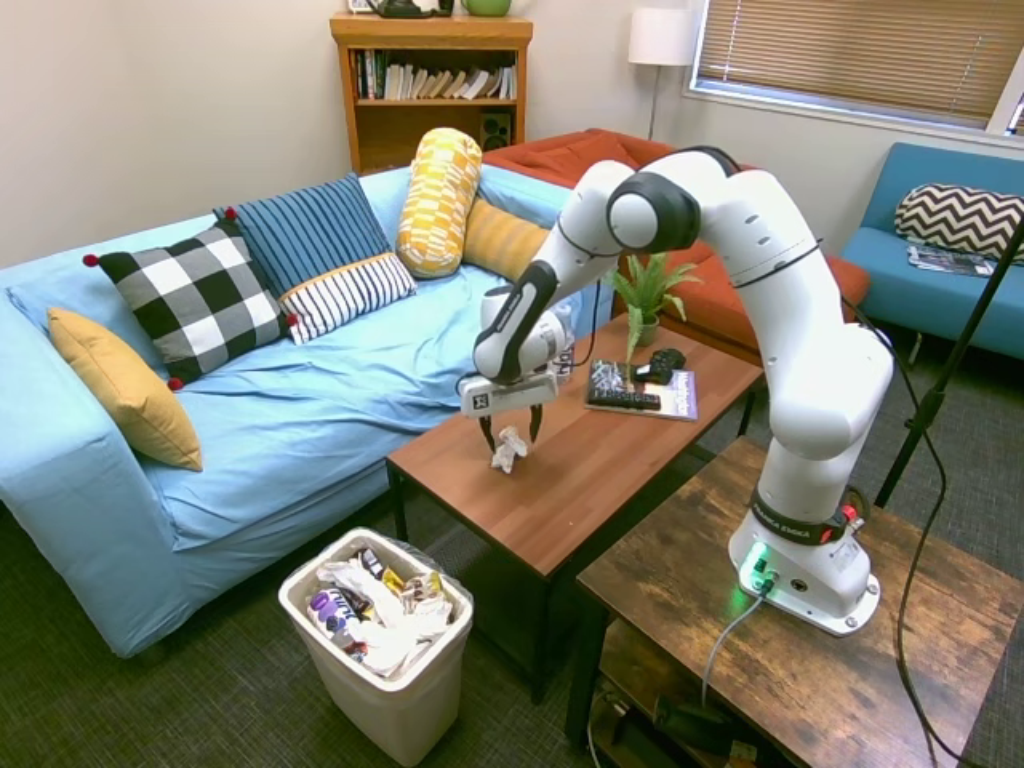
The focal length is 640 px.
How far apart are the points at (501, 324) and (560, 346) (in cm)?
14.9
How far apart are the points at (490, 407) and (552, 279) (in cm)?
38.3
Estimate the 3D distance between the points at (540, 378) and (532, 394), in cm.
4.0
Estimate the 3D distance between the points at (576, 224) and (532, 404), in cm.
45.9
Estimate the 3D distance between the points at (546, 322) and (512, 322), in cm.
11.9
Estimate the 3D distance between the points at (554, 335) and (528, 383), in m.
0.173
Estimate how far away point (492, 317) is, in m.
1.164
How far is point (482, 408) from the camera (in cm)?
126.2
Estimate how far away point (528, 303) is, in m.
0.994
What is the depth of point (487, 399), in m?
1.256
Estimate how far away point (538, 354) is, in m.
1.102
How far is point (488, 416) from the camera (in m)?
1.283
